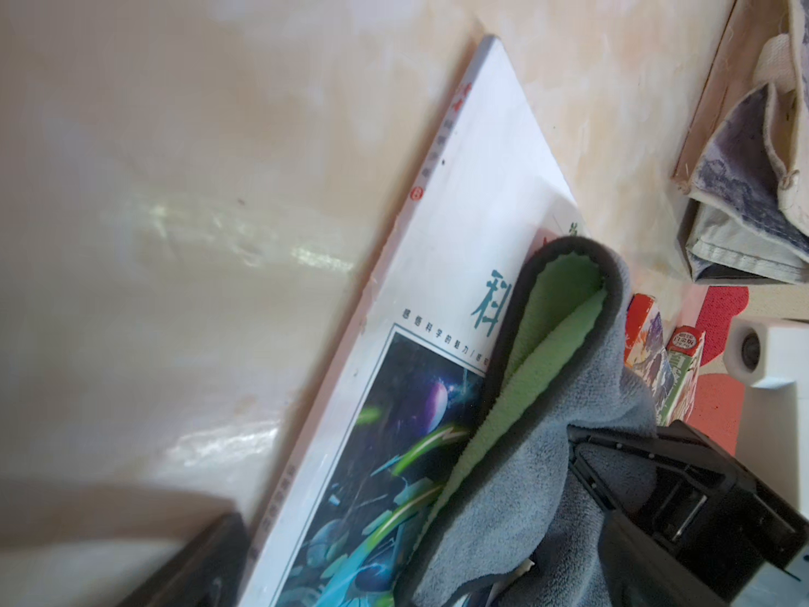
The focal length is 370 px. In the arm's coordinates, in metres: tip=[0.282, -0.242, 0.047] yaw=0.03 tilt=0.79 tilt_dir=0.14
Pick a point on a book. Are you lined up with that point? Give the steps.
Book: at (488, 206)
Going straight down, the gripper lands at: (354, 465)
Gap right in the image ~ 0.065 m
Gap up in the image ~ 0.068 m
Image right, in the arm's axes = (cos(yaw), sin(yaw)) = (cos(0.03), sin(0.03)) = (1.000, 0.030)
Image up, in the arm's axes = (-sin(yaw), cos(yaw)) = (-0.030, 1.000)
Move = gap right * image right + gap up * image up = 0.065 * (1.000, 0.030) + 0.068 * (-0.030, 1.000) = (0.063, 0.070) m
Target = tip + move = (0.282, -0.242) + (0.063, 0.070) = (0.345, -0.172) m
Distance to move = sqrt(0.063**2 + 0.070**2) = 0.094 m
Lined up (within 0.02 m)? 0.094 >= 0.02, so no
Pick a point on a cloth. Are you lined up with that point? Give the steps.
Cloth: at (513, 508)
Going straight down, the gripper lands at: (354, 465)
Gap right in the image ~ 0.060 m
Gap up in the image ~ -0.045 m
Image right, in the arm's axes = (cos(yaw), sin(yaw)) = (cos(0.03), sin(0.03)) = (1.000, 0.030)
Image up, in the arm's axes = (-sin(yaw), cos(yaw)) = (-0.030, 1.000)
Move = gap right * image right + gap up * image up = 0.060 * (1.000, 0.030) + (-0.045) * (-0.030, 1.000) = (0.061, -0.043) m
Target = tip + move = (0.282, -0.242) + (0.061, -0.043) = (0.343, -0.285) m
Distance to move = sqrt(0.061**2 + (-0.043)**2) = 0.075 m
Lined up (within 0.02 m)? 0.075 >= 0.02, so no
